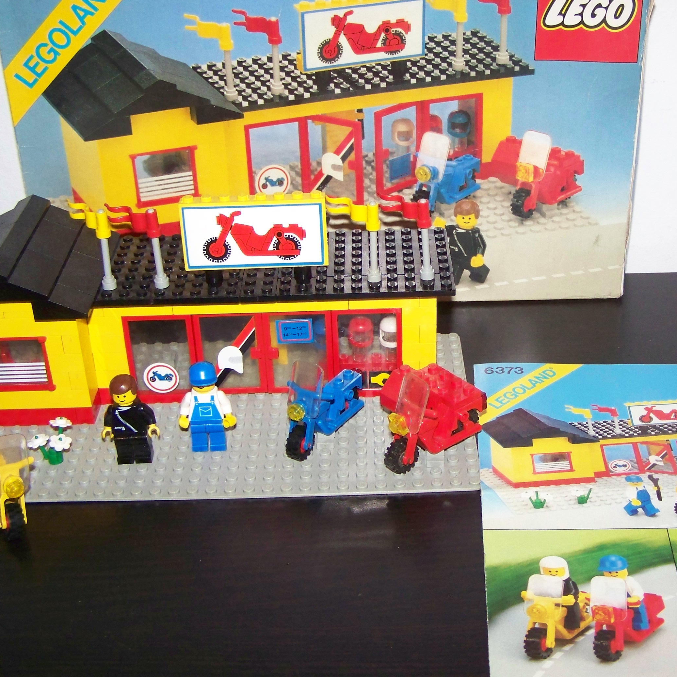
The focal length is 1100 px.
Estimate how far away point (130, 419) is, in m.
0.468
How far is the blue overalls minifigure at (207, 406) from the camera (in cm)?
48.3
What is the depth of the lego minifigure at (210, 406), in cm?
48.3
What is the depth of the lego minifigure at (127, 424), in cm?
47.5
